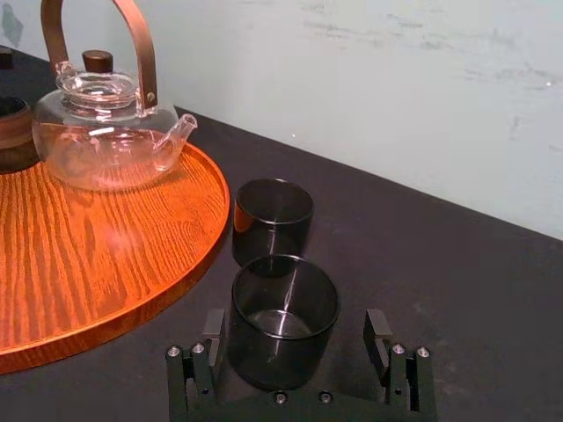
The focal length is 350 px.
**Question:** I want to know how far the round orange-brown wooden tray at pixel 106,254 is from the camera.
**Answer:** approximately 286 millimetres

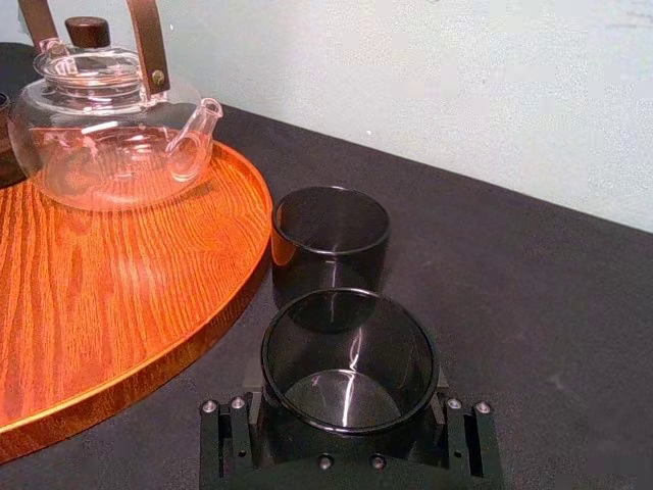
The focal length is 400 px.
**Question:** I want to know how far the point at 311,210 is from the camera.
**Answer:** approximately 253 millimetres

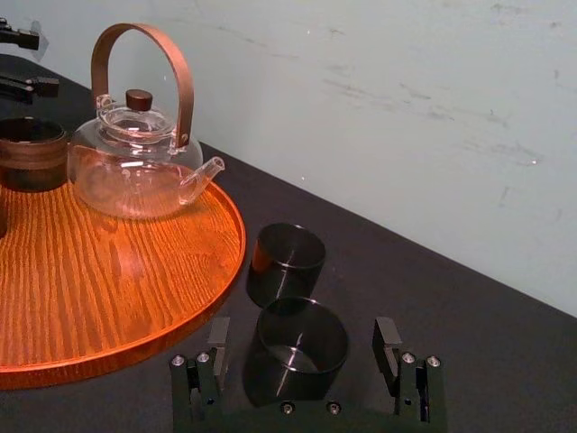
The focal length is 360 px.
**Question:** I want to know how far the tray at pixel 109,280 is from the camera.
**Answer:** approximately 309 millimetres

